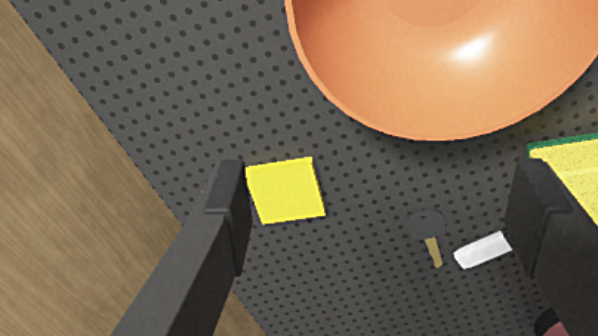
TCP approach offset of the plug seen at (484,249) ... 154 mm
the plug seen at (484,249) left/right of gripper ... right
